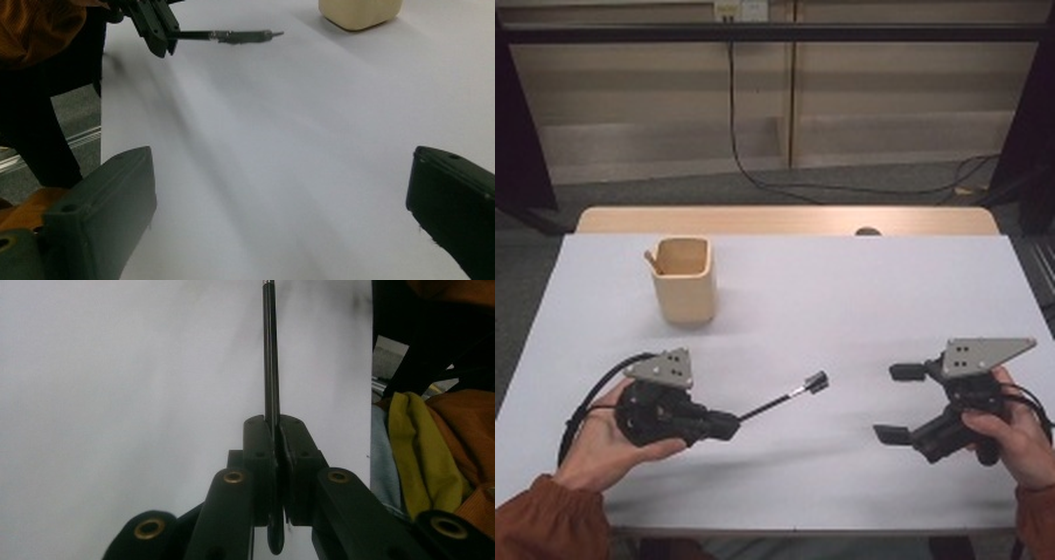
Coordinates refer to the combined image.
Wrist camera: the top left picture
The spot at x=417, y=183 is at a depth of nine centimetres.
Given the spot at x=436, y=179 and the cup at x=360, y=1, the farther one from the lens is the cup at x=360, y=1.
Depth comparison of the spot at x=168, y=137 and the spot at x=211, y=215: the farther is the spot at x=168, y=137.
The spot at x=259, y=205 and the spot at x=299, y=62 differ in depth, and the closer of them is the spot at x=259, y=205.
